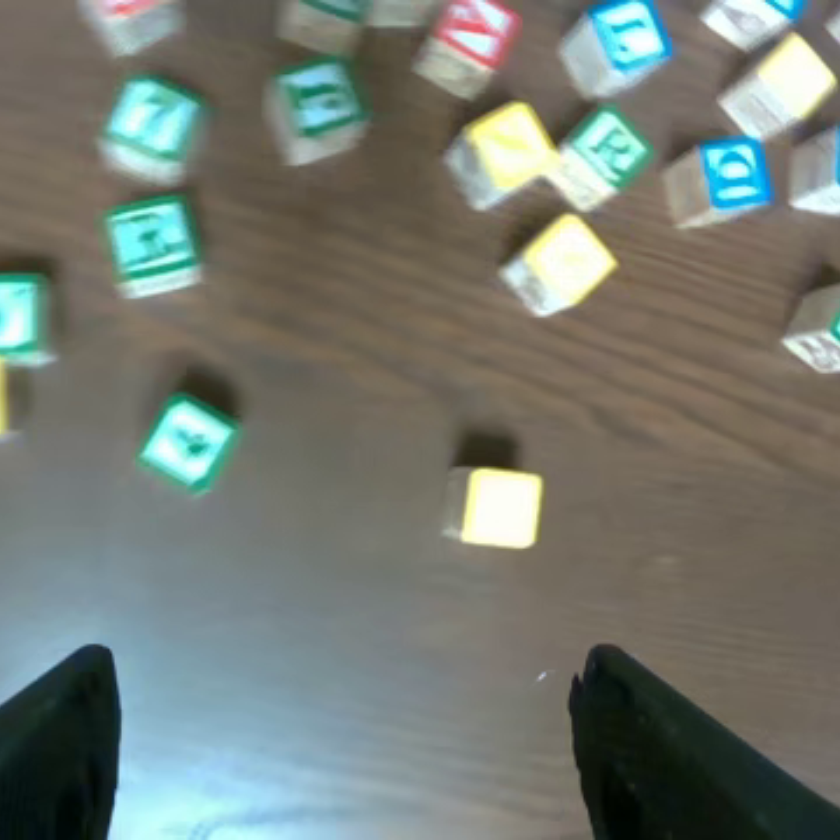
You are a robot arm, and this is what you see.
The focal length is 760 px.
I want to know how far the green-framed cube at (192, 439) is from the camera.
29.4 centimeters
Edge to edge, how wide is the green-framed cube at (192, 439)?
3.0 centimeters
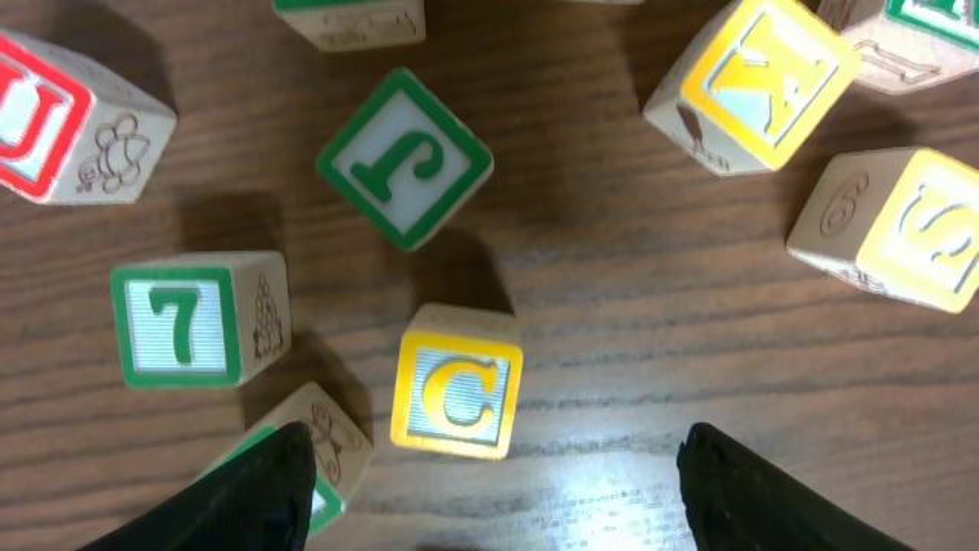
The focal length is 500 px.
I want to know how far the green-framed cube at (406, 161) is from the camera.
11.1 centimeters
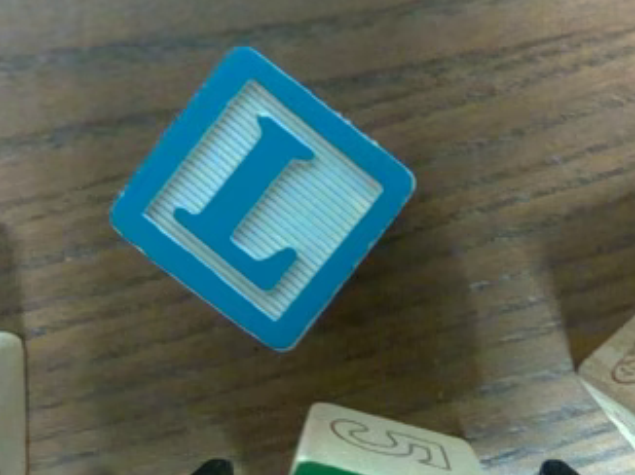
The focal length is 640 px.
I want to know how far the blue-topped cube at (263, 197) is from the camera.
8.3 centimeters
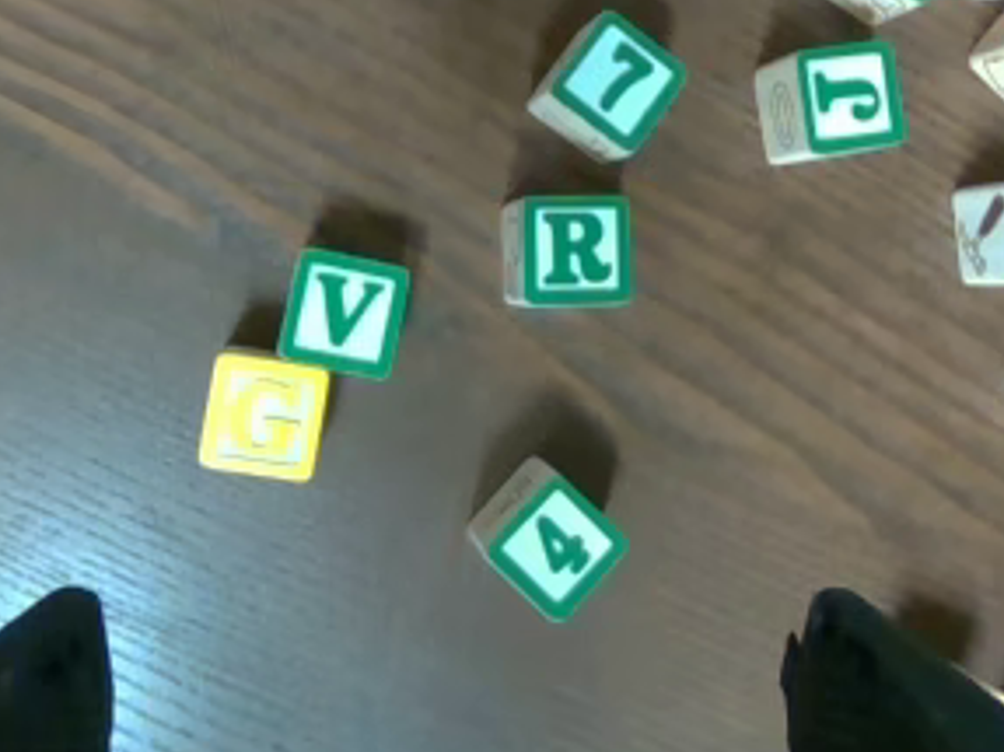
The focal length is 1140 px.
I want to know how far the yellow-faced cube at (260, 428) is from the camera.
29.9 centimeters
